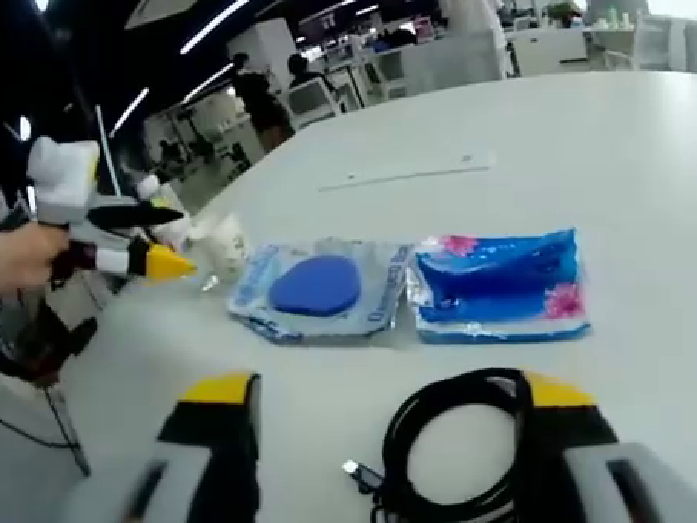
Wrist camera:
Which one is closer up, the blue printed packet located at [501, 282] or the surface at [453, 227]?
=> The blue printed packet located at [501, 282]
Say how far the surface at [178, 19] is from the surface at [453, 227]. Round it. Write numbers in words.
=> Five hundred two centimetres
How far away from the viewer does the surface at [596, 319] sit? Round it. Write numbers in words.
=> Seventeen centimetres
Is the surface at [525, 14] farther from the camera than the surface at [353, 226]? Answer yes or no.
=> Yes
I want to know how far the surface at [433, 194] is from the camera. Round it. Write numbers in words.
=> Thirty-nine centimetres
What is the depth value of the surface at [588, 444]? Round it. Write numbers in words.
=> Six centimetres
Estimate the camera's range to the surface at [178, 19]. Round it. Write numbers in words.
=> Three hundred nine centimetres
